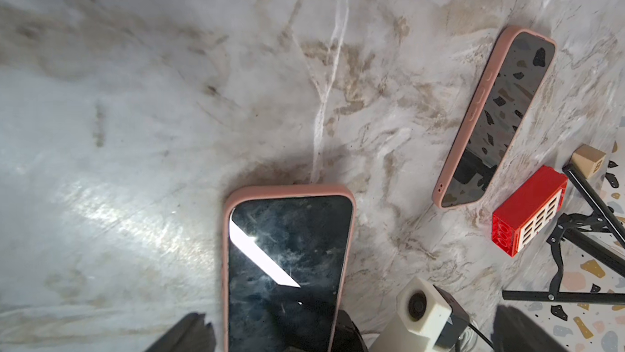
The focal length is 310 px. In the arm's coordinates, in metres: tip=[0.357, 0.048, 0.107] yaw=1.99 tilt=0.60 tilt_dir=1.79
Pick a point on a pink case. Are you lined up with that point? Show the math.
Pink case: at (290, 191)
Going straight down, the gripper lands at: (253, 166)
Offset right in the image ≈ 0.013 m
Offset up in the image ≈ -0.011 m
Image right, in the arm's axes = (cos(yaw), sin(yaw)) = (cos(1.99), sin(1.99)) = (-0.407, 0.913)
Image up, in the arm's axes = (-sin(yaw), cos(yaw)) = (-0.913, -0.407)
Move = offset right × image right + offset up × image up = 0.013 × (-0.407, 0.913) + (-0.011) × (-0.913, -0.407) = (0.005, 0.016) m
New position = tip + move = (0.357, 0.048) + (0.005, 0.016) = (0.362, 0.064) m
Length of the move = √(0.005² + 0.016²) = 0.017 m
Lined up (within 0.02 m)? 0.017 < 0.02, so yes
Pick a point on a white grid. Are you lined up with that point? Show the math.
White grid: at (541, 217)
Going straight down, the gripper lands at: (253, 166)
Offset right in the image ≈ 0.319 m
Offset up in the image ≈ -0.177 m
Image right, in the arm's axes = (cos(yaw), sin(yaw)) = (cos(1.99), sin(1.99)) = (-0.407, 0.913)
Image up, in the arm's axes = (-sin(yaw), cos(yaw)) = (-0.913, -0.407)
Move = offset right × image right + offset up × image up = 0.319 × (-0.407, 0.913) + (-0.177) × (-0.913, -0.407) = (0.032, 0.363) m
New position = tip + move = (0.357, 0.048) + (0.032, 0.363) = (0.389, 0.411) m
Length of the move = √(0.032² + 0.363²) = 0.364 m
Lined up (within 0.02 m)? 0.364 ≥ 0.02, so no
